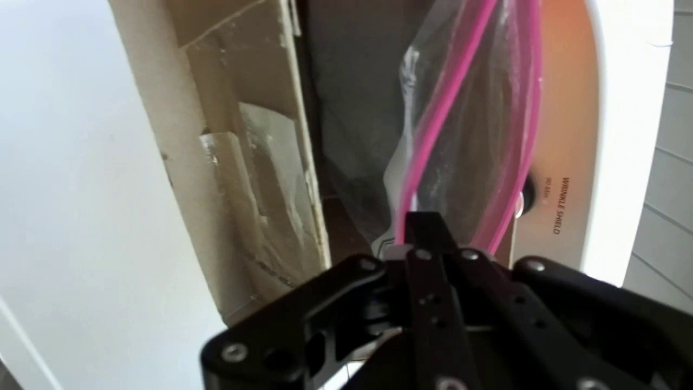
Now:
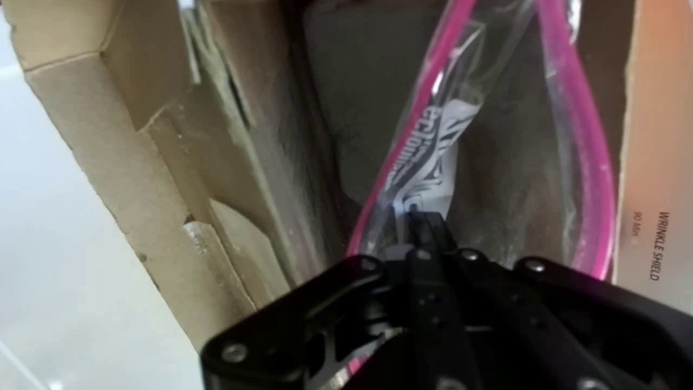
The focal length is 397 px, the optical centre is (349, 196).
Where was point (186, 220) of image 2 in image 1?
[203, 132]
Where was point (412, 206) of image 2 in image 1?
moved
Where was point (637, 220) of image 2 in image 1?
[548, 184]
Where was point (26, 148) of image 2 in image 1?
[37, 68]
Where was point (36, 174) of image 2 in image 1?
[42, 94]
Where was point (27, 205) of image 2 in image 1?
[27, 123]
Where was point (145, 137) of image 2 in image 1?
[183, 56]
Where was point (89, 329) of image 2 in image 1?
[64, 252]
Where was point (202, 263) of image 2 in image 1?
[209, 171]
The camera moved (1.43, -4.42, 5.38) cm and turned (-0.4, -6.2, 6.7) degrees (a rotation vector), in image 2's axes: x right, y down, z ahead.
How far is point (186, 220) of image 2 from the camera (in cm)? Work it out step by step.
In image 1: (203, 132)
Lens distortion: small
With the camera's turn undone = (203, 132) rotated by (0.4, 6.2, -6.7) degrees = (244, 146)
Disparity in y = 146 - 220 = -74 px
Pixels from centre = 146 - 196 = -50 px
Depth = (focal length * move down - pixels from centre * move ahead) / disparity = (397 * (-4.42) - (-50) * 5.38) / (-74) = (-1754.74 - (-269)) / (-74) = -1485.74 / (-74) = 20.1 cm
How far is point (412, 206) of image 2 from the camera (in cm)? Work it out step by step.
In image 1: it moved, so can't triangulate
Estimated depth: about 16.6 cm
